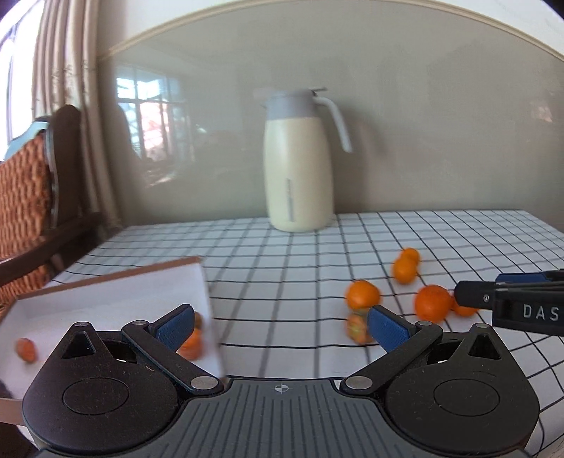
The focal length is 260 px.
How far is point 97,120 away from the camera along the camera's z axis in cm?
56.2

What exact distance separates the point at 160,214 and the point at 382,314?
70.0cm

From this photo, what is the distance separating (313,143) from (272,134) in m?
0.078

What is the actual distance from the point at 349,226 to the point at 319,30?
1.529 ft

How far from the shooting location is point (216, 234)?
0.543 m

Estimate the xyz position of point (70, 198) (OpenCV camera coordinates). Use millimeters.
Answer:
(-585, -126, 546)

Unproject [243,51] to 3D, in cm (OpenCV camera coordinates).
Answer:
(-9.3, -45.6, 50.2)

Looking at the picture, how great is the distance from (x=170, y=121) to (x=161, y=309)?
51.1 cm

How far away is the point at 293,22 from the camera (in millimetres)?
458

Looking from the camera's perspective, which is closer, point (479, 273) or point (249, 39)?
point (479, 273)

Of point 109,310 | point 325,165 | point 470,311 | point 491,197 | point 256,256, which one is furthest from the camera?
point 491,197

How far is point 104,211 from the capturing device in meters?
0.650

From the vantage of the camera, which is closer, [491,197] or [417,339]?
[417,339]

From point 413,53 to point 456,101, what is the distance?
159 mm

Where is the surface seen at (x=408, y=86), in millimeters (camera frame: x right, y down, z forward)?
(295, -368, 486)

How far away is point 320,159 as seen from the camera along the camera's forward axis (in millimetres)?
470

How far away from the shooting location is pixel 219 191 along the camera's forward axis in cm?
64.2

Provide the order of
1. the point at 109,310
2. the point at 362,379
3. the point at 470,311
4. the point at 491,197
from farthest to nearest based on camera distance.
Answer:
the point at 491,197, the point at 109,310, the point at 470,311, the point at 362,379

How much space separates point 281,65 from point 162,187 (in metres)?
0.444

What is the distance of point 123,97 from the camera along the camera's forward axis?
1.852ft

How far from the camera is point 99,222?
2.083 ft

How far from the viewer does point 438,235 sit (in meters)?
0.436

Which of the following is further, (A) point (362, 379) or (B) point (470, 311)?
(B) point (470, 311)
